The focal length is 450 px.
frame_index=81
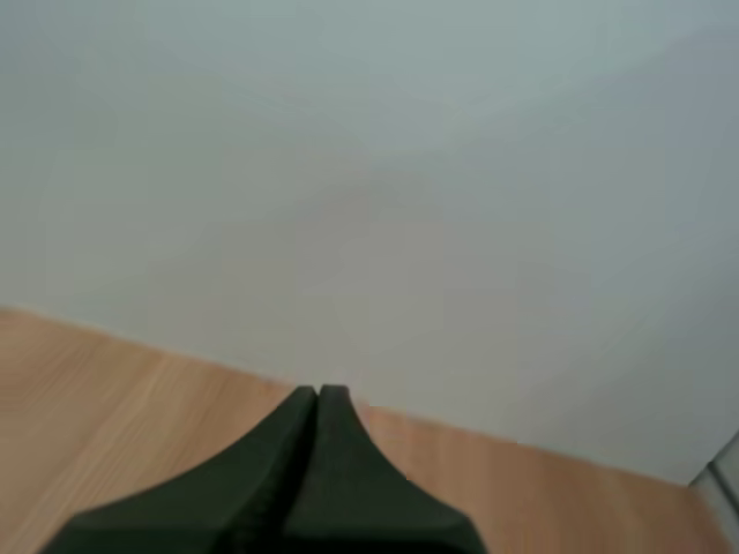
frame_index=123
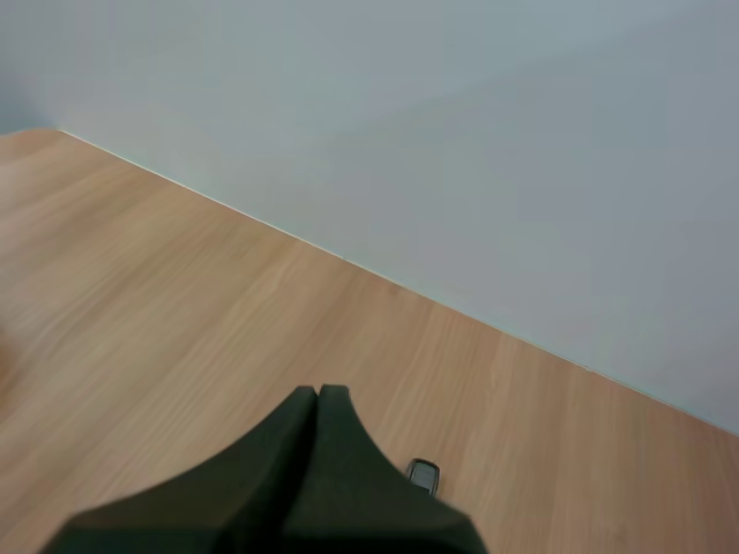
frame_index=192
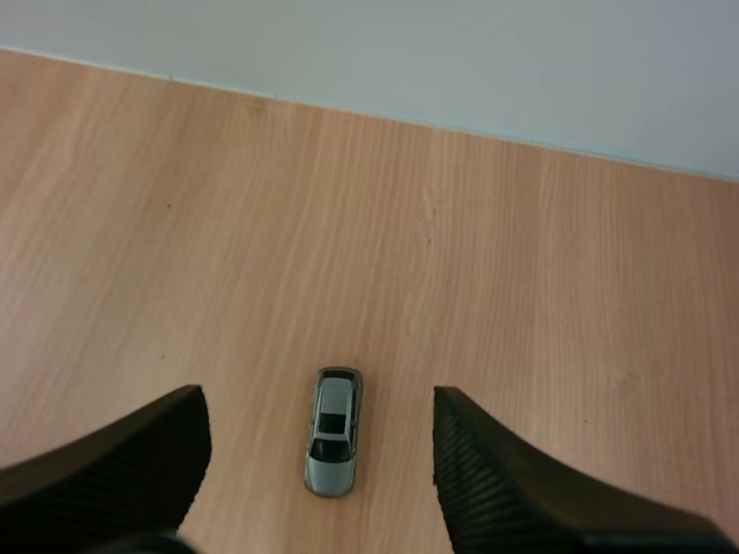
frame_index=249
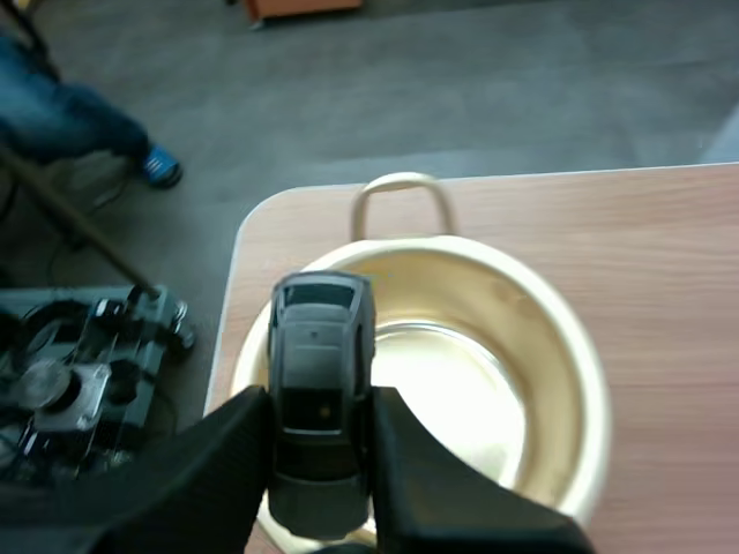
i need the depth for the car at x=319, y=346 Roughly 109 millimeters from the viewpoint.
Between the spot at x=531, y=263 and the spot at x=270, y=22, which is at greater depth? The spot at x=270, y=22, by depth.
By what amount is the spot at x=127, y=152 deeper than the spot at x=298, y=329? That's about 1233 millimeters.
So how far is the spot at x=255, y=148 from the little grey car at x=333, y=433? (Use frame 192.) Around 204 millimeters.
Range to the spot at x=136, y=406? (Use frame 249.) Somewhere near 841 millimeters.
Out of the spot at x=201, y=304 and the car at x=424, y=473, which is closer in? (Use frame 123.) The car at x=424, y=473 sits closer.
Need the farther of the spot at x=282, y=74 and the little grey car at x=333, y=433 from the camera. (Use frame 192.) Farther: the spot at x=282, y=74
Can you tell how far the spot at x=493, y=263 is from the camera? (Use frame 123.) I'd estimate 458 millimeters.
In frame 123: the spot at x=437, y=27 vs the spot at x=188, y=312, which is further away the spot at x=188, y=312
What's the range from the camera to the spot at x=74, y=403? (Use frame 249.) About 737 millimeters from the camera.
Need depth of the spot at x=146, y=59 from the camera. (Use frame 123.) I'd say 474 millimeters.
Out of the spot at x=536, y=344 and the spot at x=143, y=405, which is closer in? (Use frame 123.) Pretty sure it's the spot at x=143, y=405.
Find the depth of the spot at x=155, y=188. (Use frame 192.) 302 millimeters or so.
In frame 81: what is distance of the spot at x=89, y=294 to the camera Looks like 527 millimeters.
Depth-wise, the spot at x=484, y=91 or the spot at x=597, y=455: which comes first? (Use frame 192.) The spot at x=597, y=455 sits closer.
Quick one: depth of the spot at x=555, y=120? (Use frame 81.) 366 millimeters or so.
